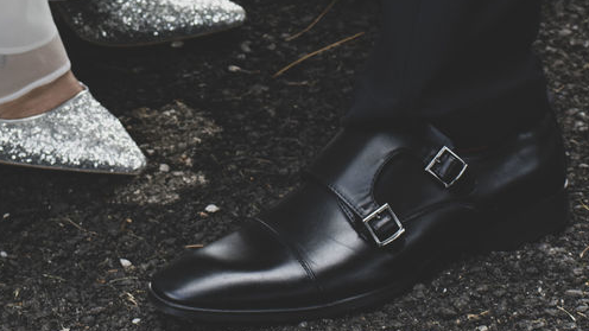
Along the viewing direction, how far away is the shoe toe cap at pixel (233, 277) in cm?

154

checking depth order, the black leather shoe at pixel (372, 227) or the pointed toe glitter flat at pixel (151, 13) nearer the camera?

black leather shoe

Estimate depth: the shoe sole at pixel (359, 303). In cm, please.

155

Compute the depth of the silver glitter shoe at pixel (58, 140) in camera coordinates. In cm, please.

166

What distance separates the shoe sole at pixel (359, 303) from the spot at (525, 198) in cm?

13

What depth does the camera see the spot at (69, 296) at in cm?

158

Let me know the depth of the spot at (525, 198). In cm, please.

157

